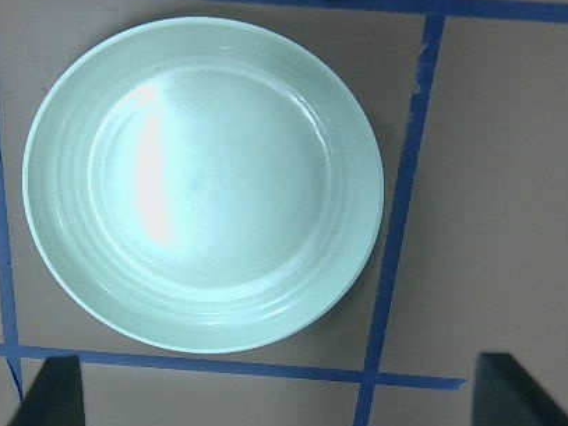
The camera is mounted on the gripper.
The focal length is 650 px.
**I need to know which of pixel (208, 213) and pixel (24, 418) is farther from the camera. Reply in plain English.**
I think pixel (208, 213).

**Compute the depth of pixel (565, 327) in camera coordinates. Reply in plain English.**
About 16.7 inches.

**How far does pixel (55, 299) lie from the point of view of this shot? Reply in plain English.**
Close to 16.0 inches.

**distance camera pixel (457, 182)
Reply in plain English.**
Looks like 15.0 inches.

